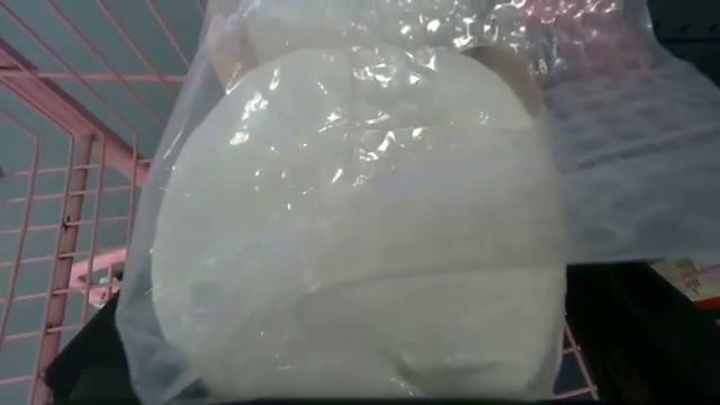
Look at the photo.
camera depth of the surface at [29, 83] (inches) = 9.9
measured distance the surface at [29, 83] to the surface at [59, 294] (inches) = 5.7
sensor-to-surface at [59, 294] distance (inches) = 9.7
